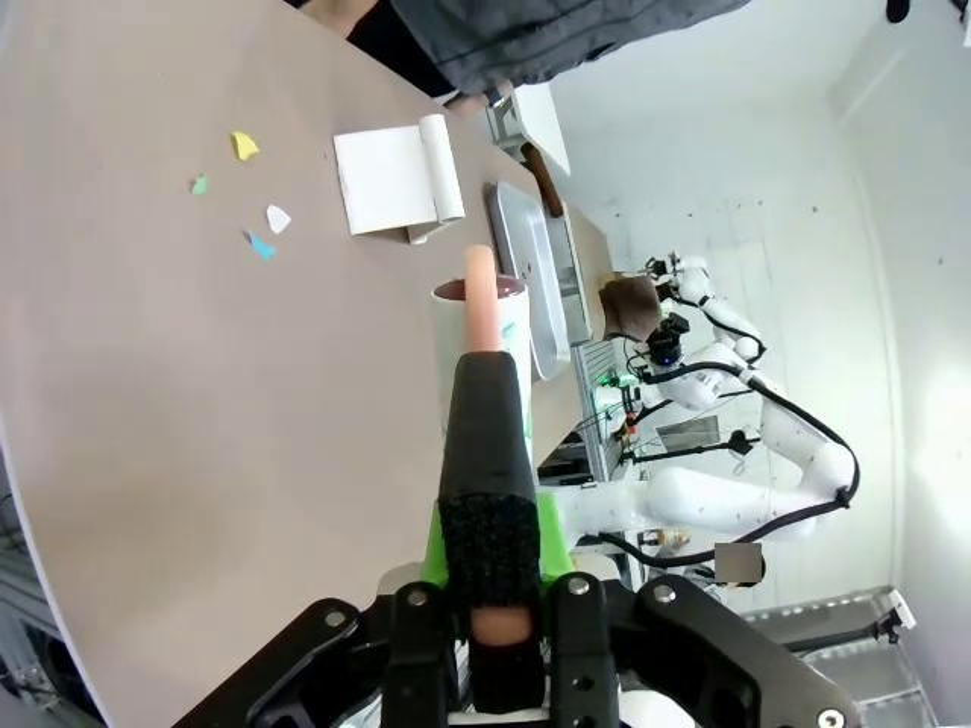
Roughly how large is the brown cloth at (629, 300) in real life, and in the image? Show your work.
True span ≈ 13.0 cm
Endpoints: (627, 278), (634, 340)
Span in pixels = √((634 − 627)² + (340 − 278)²) = 62 px
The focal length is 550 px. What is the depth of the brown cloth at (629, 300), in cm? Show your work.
Depth = focal length × true span ÷ span in pixels = 550 × 13.0 ÷ 62 = 115.3 cm
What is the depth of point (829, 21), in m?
2.253
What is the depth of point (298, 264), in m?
0.416
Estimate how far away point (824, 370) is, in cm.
349.4
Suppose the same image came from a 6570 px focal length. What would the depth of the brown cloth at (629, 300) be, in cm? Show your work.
Depth = focal length × true span ÷ span in pixels = 6570 × 13.0 ÷ 62 = 1377.6 cm
